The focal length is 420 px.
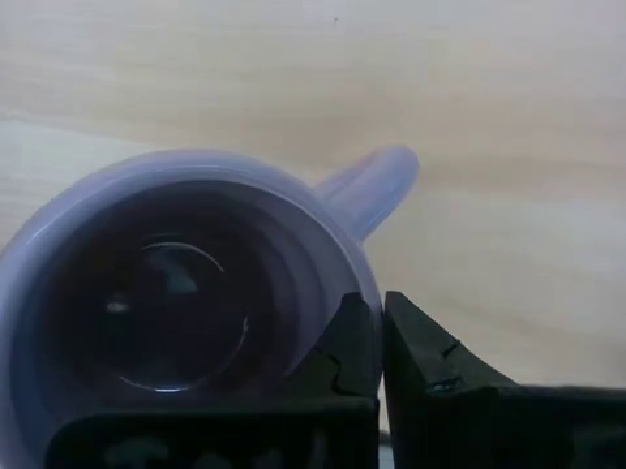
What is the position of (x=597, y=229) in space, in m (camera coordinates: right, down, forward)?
(0.125, -0.002, 0.181)

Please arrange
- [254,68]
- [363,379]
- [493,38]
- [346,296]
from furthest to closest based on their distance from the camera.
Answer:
[254,68] > [493,38] > [346,296] > [363,379]

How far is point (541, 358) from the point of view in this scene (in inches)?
8.05

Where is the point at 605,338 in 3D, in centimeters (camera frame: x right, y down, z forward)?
(13.8, 4.9, 19.4)

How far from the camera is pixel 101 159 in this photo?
0.746 ft

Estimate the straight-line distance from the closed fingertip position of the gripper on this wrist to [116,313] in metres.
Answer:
0.076

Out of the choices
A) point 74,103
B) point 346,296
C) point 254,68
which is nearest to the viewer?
point 346,296

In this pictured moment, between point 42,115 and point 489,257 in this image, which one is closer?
point 489,257

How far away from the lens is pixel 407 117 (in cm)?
18.6

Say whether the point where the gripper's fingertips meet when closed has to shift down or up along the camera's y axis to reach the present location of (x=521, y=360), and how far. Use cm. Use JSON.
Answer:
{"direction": "down", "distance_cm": 4.4}

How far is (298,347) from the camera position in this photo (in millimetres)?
130

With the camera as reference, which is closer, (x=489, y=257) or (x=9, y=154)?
(x=489, y=257)

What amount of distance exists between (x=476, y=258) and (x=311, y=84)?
111mm

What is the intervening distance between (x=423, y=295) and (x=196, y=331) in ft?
0.386

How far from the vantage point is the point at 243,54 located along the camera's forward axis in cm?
19.3

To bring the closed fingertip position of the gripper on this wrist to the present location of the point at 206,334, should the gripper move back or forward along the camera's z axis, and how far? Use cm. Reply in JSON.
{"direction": "forward", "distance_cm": 2.7}

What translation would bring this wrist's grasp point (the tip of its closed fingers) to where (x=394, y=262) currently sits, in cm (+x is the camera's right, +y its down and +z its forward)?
(2.7, -0.5, 9.8)

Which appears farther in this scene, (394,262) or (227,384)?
(394,262)

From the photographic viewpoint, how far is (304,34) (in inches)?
7.27

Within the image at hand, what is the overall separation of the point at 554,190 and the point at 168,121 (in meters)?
0.183

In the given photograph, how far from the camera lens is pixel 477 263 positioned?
7.79 inches

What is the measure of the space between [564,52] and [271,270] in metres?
0.144

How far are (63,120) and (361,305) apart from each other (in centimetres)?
20.7

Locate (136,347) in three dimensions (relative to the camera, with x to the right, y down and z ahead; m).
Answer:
(-0.054, 0.034, 0.130)

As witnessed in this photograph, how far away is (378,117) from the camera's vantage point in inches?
7.43

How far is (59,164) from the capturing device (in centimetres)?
23.4
